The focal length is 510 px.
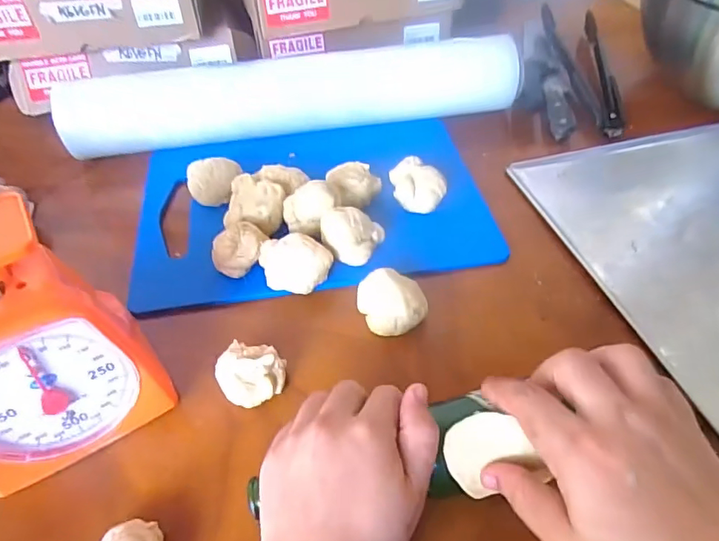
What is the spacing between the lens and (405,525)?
0.849ft

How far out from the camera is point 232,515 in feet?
1.035

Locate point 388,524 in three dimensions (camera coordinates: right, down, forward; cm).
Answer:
(1.4, 12.6, 25.2)

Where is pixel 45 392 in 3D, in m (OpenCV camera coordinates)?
(-0.191, 0.074, 0.308)

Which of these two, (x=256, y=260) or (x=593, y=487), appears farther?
(x=256, y=260)

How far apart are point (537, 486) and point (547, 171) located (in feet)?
1.234

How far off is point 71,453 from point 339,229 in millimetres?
255

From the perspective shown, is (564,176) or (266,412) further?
(564,176)

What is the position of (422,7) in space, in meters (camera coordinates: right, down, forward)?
(0.079, -0.332, 0.647)

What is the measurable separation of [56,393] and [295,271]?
0.618ft

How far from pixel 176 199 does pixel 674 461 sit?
1.537 ft

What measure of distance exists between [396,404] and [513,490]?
0.249ft

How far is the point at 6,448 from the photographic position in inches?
12.40

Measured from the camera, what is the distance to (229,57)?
0.654m

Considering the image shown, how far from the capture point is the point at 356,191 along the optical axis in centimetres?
48.8

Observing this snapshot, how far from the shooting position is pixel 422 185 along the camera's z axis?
19.01 inches

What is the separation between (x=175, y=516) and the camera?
0.315 meters

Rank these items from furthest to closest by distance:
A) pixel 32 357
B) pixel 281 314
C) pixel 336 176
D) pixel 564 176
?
pixel 564 176 > pixel 336 176 > pixel 281 314 > pixel 32 357

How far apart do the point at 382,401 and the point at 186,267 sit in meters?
0.250

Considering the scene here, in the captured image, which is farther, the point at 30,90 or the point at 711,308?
the point at 30,90

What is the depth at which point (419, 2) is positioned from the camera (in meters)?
0.640

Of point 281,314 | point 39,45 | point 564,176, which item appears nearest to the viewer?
point 281,314

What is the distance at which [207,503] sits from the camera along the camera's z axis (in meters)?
0.321
